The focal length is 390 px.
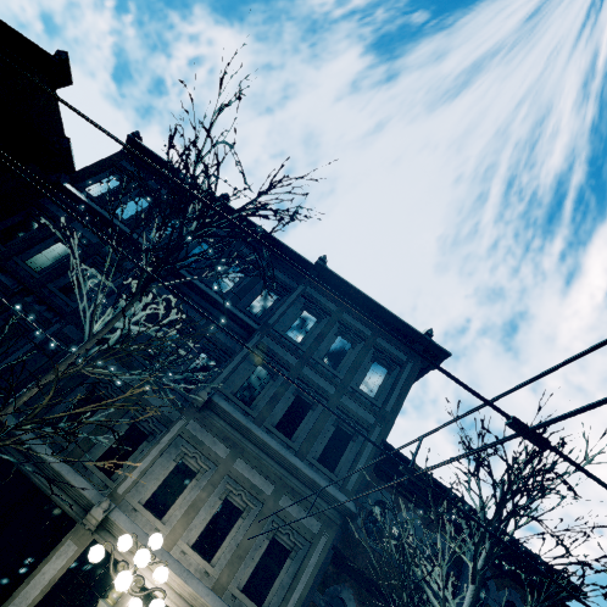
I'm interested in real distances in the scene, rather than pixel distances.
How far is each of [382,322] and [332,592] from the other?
8.75 meters

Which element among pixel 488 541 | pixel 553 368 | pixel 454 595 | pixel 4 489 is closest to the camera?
pixel 553 368

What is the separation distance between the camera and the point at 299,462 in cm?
1145

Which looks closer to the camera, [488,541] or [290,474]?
[488,541]

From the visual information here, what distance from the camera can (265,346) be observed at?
13.4m

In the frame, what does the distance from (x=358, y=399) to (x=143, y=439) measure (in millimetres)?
6877

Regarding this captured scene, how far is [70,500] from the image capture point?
9624mm

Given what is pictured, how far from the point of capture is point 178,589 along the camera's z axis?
29.7 feet

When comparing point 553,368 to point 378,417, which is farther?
point 378,417

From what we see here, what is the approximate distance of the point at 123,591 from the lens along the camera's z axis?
5.96m

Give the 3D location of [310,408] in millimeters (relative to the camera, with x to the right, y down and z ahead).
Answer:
(202, 3458, 12838)

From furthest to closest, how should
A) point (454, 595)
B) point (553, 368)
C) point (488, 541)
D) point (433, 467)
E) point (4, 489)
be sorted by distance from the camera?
point (454, 595)
point (4, 489)
point (488, 541)
point (433, 467)
point (553, 368)

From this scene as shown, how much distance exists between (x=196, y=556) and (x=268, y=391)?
4.78 meters

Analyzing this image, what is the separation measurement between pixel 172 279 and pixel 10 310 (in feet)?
16.4

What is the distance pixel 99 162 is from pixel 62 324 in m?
7.89

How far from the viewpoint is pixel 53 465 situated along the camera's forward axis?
975cm

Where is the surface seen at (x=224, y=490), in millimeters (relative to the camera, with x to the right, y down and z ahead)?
(-2155, 5106, 10670)

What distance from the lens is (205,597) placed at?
29.7ft

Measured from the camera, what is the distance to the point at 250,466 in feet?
36.6

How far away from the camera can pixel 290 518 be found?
35.2 ft

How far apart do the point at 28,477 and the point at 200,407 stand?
444 centimetres

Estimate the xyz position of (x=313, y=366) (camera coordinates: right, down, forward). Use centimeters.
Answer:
(34, 218, 1354)

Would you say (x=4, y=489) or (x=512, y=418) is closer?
(x=512, y=418)
